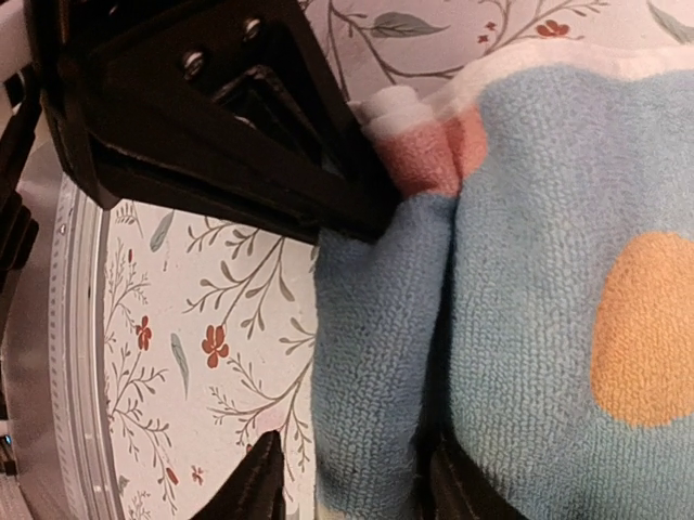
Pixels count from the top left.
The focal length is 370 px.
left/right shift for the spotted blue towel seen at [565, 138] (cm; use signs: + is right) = 5
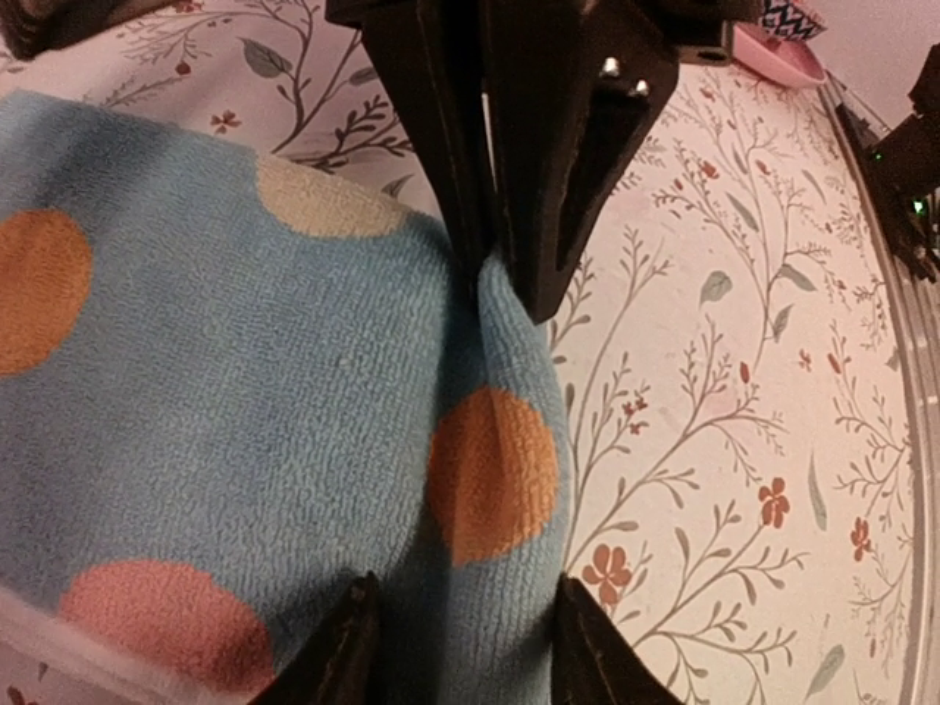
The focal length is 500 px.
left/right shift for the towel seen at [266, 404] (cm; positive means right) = -4
